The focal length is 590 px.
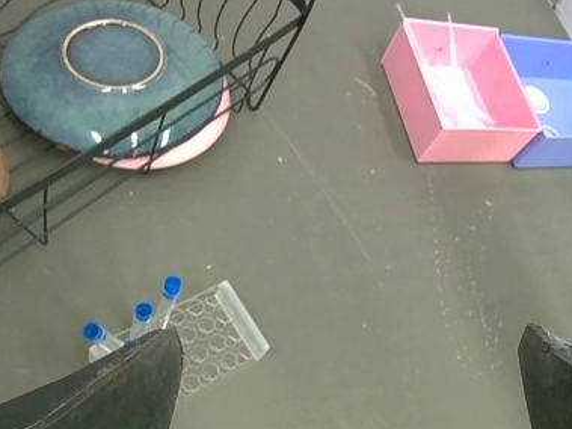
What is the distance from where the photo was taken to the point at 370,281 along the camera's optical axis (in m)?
0.63

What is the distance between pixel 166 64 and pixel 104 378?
542mm

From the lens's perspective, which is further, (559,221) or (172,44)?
(559,221)

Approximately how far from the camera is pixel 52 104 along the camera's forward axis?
0.57 m

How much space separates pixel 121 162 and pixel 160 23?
0.548ft

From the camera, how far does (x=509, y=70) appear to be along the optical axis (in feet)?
2.54

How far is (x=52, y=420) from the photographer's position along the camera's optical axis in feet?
0.29

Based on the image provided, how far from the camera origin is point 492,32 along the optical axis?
2.599 ft

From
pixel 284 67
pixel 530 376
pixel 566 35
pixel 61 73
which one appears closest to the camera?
pixel 530 376

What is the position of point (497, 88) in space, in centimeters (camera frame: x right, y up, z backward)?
(28.8, 17.2, -79.5)

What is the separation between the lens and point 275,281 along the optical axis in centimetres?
60.0

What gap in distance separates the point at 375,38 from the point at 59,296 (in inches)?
21.21

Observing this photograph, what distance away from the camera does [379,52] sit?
2.681 feet

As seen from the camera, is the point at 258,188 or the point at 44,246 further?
the point at 258,188

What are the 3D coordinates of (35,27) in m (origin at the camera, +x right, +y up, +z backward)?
(-0.245, 0.182, -0.623)

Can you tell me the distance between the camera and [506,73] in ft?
2.56

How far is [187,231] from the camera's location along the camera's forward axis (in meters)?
0.60

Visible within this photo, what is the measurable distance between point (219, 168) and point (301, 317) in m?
0.18

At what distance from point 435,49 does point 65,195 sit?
19.98 inches

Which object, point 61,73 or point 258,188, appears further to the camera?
point 258,188

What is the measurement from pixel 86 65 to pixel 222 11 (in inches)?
9.37

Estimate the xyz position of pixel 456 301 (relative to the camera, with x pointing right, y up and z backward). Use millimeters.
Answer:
(193, -98, -648)

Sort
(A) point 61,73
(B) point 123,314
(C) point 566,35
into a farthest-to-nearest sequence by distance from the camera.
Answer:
(C) point 566,35, (A) point 61,73, (B) point 123,314
